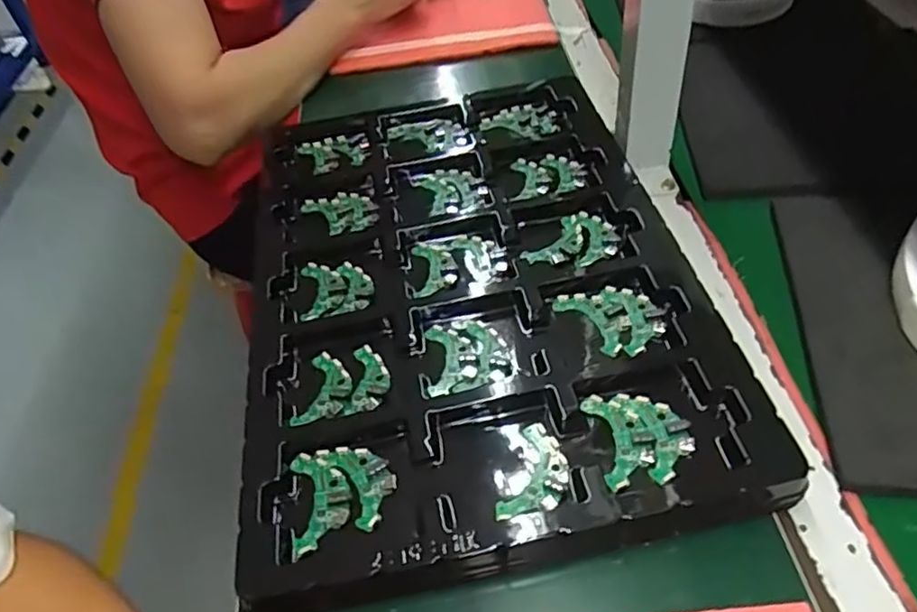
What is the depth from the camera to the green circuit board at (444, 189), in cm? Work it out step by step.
Edge pixels: (409, 179), (477, 179)
Physical size parallel to the image plane: about 5.8 cm
Apparent size = 477 - 409 = 68 px
Focal length: about 650 px
Distance from the camera = focal length * physical size / apparent size = 650 * 5.8 / 68 = 55.4 cm
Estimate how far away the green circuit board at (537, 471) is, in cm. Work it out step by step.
Edge pixels: (538, 423), (511, 520)
Physical size parallel to the image plane: about 5.6 cm
Apparent size = sqrt((538 - 511)^2 + (520 - 423)^2) = 101 px
Distance from the camera = focal length * physical size / apparent size = 650 * 5.6 / 101 = 36.0 cm
